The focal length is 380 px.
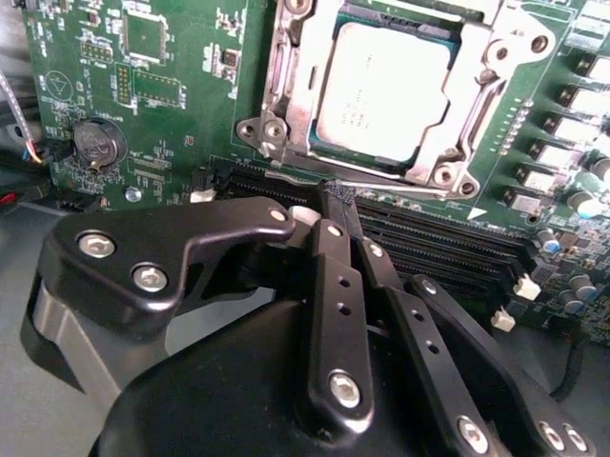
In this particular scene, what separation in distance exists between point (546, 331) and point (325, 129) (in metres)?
0.153

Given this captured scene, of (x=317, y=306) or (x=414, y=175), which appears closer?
(x=317, y=306)

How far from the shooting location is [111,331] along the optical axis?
0.225ft

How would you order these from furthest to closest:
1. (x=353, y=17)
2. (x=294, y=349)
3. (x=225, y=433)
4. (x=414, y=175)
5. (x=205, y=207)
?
(x=414, y=175)
(x=353, y=17)
(x=205, y=207)
(x=294, y=349)
(x=225, y=433)

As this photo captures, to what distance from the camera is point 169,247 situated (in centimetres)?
8.0

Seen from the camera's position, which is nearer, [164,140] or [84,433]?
[84,433]

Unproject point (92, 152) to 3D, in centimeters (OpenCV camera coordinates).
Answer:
(-9.5, -3.3, 16.9)

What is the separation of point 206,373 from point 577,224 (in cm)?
16.4

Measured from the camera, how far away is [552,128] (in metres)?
0.134

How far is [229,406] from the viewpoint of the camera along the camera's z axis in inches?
2.35

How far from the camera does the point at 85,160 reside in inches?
6.74

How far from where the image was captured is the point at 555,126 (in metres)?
0.133

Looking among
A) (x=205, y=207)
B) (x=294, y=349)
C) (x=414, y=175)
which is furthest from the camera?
(x=414, y=175)

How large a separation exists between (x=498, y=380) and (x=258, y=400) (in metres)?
0.062

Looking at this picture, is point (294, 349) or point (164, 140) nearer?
point (294, 349)

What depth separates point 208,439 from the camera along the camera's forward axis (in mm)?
54

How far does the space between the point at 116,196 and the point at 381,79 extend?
0.138 m

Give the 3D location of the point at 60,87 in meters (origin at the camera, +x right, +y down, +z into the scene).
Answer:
(-0.106, -0.060, 0.162)

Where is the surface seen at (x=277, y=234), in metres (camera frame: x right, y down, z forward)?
(-0.007, 0.002, 0.106)

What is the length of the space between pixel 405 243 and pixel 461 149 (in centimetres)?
4.9

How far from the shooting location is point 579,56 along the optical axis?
0.126m

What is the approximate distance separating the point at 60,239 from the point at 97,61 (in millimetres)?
117

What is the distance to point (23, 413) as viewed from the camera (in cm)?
11.2
